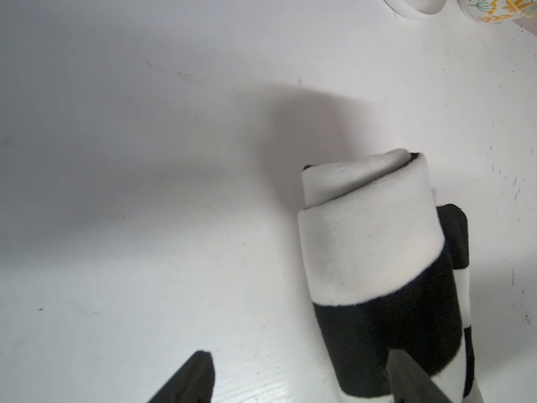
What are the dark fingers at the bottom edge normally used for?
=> Gripping and picking up objects
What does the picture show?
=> A folded black-and-white striped cloth lies on a pale, marked surface, with dark gripper fingers at the bottom edge and parts of other items at the top right.
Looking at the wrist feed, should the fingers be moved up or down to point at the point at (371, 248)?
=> up
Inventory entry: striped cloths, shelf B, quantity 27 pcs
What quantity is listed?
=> The listed quantity is 27 pcs.
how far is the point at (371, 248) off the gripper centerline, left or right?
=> 4 cm right
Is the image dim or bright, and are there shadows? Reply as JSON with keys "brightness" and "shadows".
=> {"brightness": "somewhat dim", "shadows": true}
